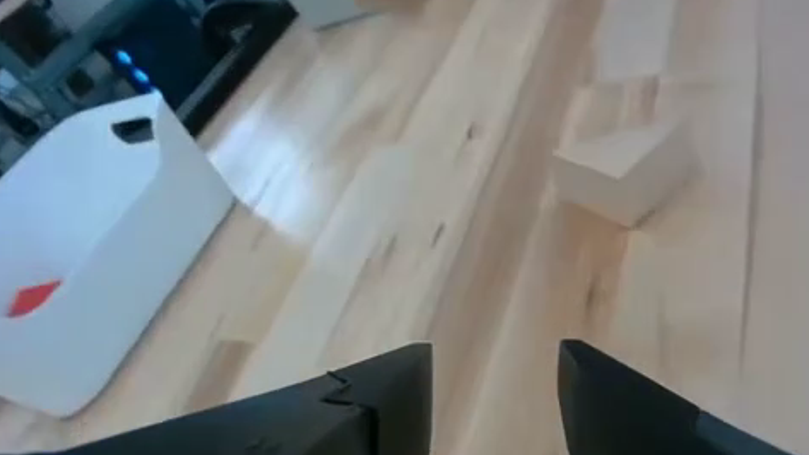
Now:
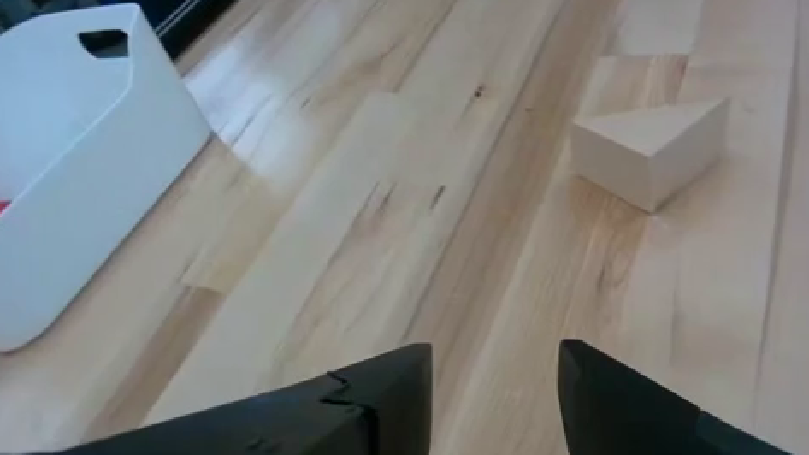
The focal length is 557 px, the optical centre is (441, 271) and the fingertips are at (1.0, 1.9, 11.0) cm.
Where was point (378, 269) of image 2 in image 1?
[389, 307]
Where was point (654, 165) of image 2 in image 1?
[625, 185]
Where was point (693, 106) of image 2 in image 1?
[657, 126]
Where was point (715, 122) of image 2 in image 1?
[681, 139]
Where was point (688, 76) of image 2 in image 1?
[660, 96]
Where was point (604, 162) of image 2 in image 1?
[582, 187]
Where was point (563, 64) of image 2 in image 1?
[546, 98]
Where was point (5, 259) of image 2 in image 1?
[60, 331]
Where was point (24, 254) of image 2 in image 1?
[75, 325]
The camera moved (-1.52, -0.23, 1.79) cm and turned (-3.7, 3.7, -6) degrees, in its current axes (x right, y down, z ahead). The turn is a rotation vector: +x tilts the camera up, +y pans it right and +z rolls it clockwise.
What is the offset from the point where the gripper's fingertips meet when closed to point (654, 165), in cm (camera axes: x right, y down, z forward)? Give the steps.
Same point in image 1: (625, 185)
Lens distortion: small
With the camera's turn undone = (625, 185) rotated by (3.7, -3.7, 6) degrees = (597, 168)
Shift in x = 597 − 654 = -57 px
Pixels from centre = 597 − 441 = 156 px
Depth = (focal length × move right − pixels from centre × move ahead) / shift = (557 × (-1.52) − 156 × 1.79) / (-57) = (-846.64 − 279.24) / (-57) = -1125.88 / (-57) = 19.8 cm
Right of the camera = (x − centre x) × depth / focal length = (654 − 441) × 19.8 / 557 = 7.6 cm
Down from the camera = (y − centre y) × depth / focal length = (165 − 271) × 19.8 / 557 = -3.8 cm
From the fingertips = (right, down, depth) − fingertips = (7.6, -3.8, 19.8) − (1.0, 1.9, 11.0) = (6.6, -5.7, 8.8) cm
Would closing now pinch that exact spot? no
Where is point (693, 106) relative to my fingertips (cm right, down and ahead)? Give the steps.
Same point in image 1: (657, 126)
Lens distortion: small
With the camera's turn undone = (657, 126) rotated by (3.7, -3.7, 6) degrees = (636, 112)
Shift in x = 636 − 693 = -57 px
Pixels from centre = 636 − 441 = 195 px
Depth = (focal length × move right − pixels from centre × move ahead) / shift = (557 × (-1.52) − 195 × 1.79) / (-57) = (-846.64 − 349.05) / (-57) = -1195.69 / (-57) = 21.0 cm
Right of the camera = (x − centre x) × depth / focal length = (693 − 441) × 21.0 / 557 = 9.5 cm
Down from the camera = (y − centre y) × depth / focal length = (106 − 271) × 21.0 / 557 = -6.2 cm
From the fingertips = (right, down, depth) − fingertips = (9.5, -6.2, 21.0) − (1.0, 1.9, 11.0) = (8.5, -8.1, 10.0) cm
Would closing now pinch that exact spot? no
